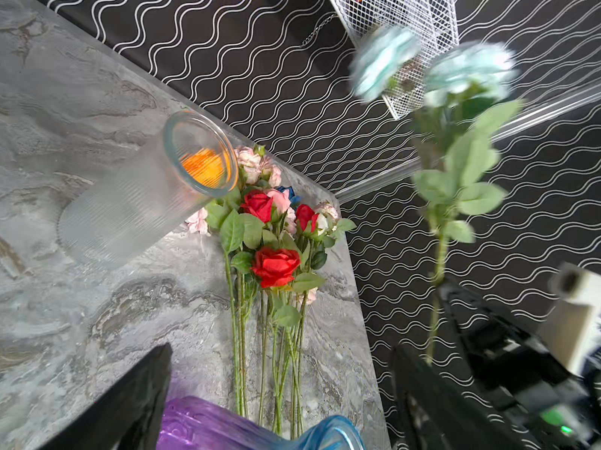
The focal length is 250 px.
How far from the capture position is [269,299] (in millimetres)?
454

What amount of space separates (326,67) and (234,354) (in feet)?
1.700

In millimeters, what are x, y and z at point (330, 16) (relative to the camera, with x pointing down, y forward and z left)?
(-328, 411, -49)

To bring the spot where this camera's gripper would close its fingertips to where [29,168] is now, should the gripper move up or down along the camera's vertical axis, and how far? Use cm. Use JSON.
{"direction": "up", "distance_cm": 10.1}

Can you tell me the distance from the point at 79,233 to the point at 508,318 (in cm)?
42.8

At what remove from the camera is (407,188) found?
889mm

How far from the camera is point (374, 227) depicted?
3.052ft

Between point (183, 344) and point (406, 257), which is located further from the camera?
point (406, 257)

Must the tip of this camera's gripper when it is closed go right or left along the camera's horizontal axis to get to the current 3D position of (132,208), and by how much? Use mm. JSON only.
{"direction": "left", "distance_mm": 137}

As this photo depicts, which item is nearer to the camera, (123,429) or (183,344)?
(123,429)

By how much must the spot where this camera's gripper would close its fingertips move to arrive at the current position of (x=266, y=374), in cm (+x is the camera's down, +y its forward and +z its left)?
(19.0, 34.4, 5.2)

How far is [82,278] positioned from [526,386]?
433 millimetres

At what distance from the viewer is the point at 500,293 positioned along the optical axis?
0.698 metres

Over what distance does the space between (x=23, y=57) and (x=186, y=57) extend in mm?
220

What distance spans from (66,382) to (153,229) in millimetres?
160

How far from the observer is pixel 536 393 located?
23.5cm

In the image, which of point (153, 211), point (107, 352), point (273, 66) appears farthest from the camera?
point (273, 66)

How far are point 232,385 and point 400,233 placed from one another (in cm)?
68.4

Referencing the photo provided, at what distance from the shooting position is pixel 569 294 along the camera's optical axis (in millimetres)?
255

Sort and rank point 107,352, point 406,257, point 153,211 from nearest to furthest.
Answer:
point 153,211 → point 107,352 → point 406,257

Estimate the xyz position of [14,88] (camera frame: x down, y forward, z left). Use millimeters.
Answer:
(-140, 246, 314)

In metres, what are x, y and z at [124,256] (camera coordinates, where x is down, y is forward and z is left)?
(0.032, 0.264, 0.193)

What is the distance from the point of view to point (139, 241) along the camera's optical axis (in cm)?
23.9

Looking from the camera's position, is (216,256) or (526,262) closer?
(216,256)

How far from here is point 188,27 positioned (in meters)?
0.378

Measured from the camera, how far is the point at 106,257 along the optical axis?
26.0 centimetres

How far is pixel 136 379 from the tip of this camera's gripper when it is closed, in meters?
0.047
